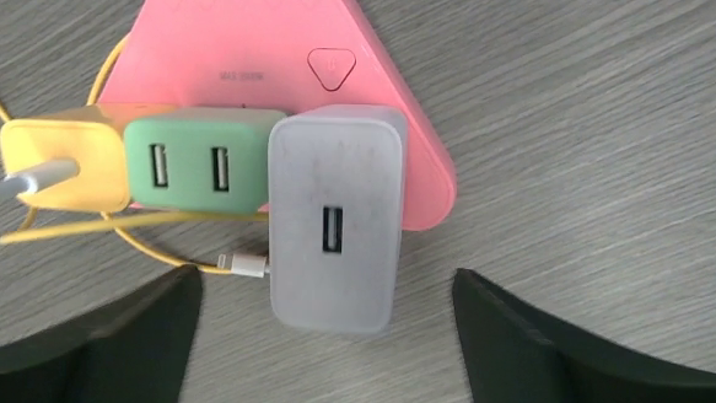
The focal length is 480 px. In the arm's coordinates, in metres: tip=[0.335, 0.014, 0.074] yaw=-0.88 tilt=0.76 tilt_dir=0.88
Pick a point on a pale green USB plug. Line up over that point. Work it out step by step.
Pale green USB plug: pixel (197, 159)
Going straight down, the gripper lands at: (324, 278)
Gap right in the image ~ -0.030 m
Gap up in the image ~ 0.037 m
Image right, in the arm's axes = (cos(yaw), sin(yaw)) = (cos(-0.88), sin(-0.88)) = (0.637, -0.771)
Image up, in the arm's axes = (-sin(yaw), cos(yaw)) = (0.771, 0.637)
Move = gap right * image right + gap up * image up = -0.030 * (0.637, -0.771) + 0.037 * (0.771, 0.637) = (0.009, 0.047) m
Goal = tip + move = (0.335, 0.014) + (0.009, 0.047) = (0.344, 0.061) m
Length of the move = sqrt(0.009**2 + 0.047**2) = 0.048 m
Lined up before the move (within 0.02 m)? 0.048 >= 0.02, so no
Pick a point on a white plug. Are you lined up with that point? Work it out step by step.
White plug: pixel (335, 156)
Going straight down, the gripper lands at: (324, 278)
Gap right in the image ~ 0.009 m
Gap up in the image ~ 0.038 m
Image right, in the arm's axes = (cos(yaw), sin(yaw)) = (cos(-0.88), sin(-0.88)) = (0.637, -0.771)
Image up, in the arm's axes = (-sin(yaw), cos(yaw)) = (0.771, 0.637)
Move = gap right * image right + gap up * image up = 0.009 * (0.637, -0.771) + 0.038 * (0.771, 0.637) = (0.035, 0.017) m
Goal = tip + move = (0.335, 0.014) + (0.035, 0.017) = (0.370, 0.031) m
Length of the move = sqrt(0.035**2 + 0.017**2) = 0.039 m
Lined up (within 0.02 m)? 0.039 >= 0.02, so no
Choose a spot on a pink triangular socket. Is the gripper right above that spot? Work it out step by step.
Pink triangular socket: pixel (251, 19)
Going straight down, the gripper lands at: (324, 278)
Gap right in the image ~ -0.028 m
Gap up in the image ~ 0.083 m
Image right, in the arm's axes = (cos(yaw), sin(yaw)) = (cos(-0.88), sin(-0.88)) = (0.637, -0.771)
Image up, in the arm's axes = (-sin(yaw), cos(yaw)) = (0.771, 0.637)
Move = gap right * image right + gap up * image up = -0.028 * (0.637, -0.771) + 0.083 * (0.771, 0.637) = (0.046, 0.074) m
Goal = tip + move = (0.335, 0.014) + (0.046, 0.074) = (0.381, 0.088) m
Length of the move = sqrt(0.046**2 + 0.074**2) = 0.087 m
Lined up (within 0.02 m)? 0.087 >= 0.02, so no
